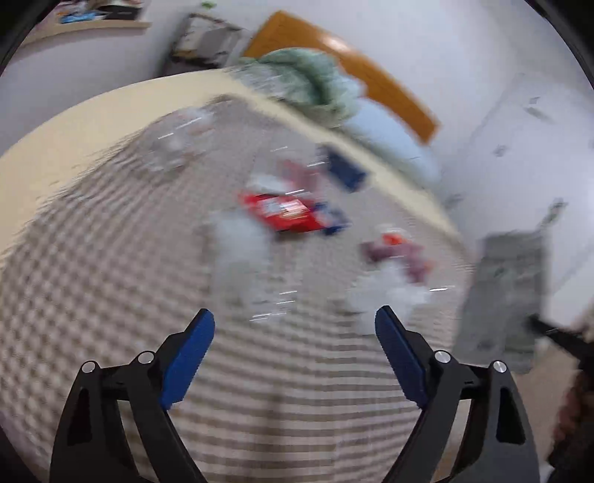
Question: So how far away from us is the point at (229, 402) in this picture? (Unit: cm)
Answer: The depth is 11.5 centimeters.

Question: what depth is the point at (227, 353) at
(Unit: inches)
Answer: Maybe 5.4 inches.

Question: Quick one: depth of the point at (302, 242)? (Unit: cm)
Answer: I'd say 26.8 centimeters.

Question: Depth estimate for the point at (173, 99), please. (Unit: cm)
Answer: Maybe 34.5 centimeters.

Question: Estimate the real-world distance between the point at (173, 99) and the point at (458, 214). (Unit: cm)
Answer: They're about 215.4 centimeters apart.

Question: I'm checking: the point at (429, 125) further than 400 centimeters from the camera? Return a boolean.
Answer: False

